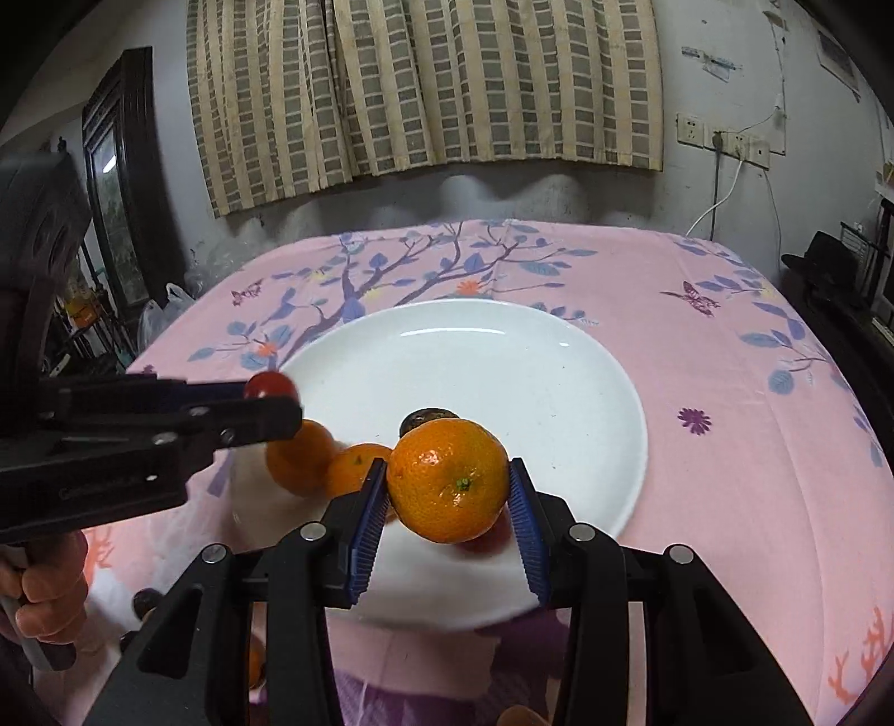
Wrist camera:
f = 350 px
**Question:** Any idea how wide the mandarin at column 448, row 469 is in centimeters? Answer in JSON.
**Answer:** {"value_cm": 4.0}

